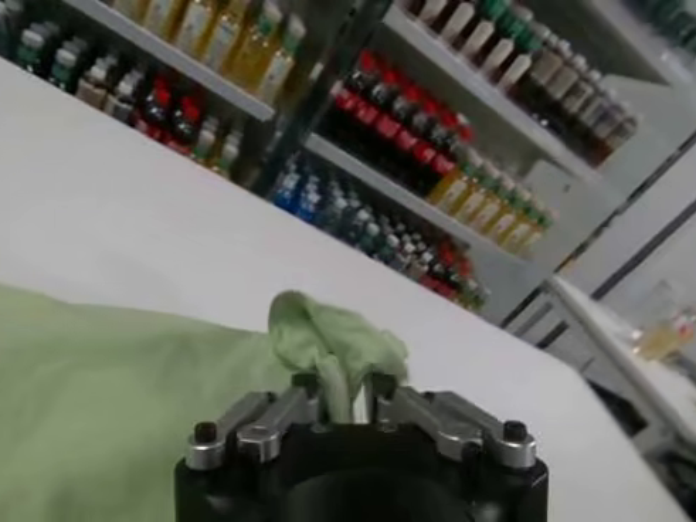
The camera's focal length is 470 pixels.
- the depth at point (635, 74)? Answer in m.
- The distance between the lens and point (635, 74) is 1.55 meters.
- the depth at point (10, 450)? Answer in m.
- The distance between the lens and point (10, 450) is 0.20 meters.
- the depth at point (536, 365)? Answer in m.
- The distance between the lens and point (536, 365) is 0.72 meters.
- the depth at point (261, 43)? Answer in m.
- The distance between the lens and point (261, 43) is 1.14 meters.
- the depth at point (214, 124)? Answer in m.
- The distance between the lens and point (214, 124) is 1.29 meters.
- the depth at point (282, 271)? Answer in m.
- The distance between the lens and point (282, 271) is 0.47 meters.
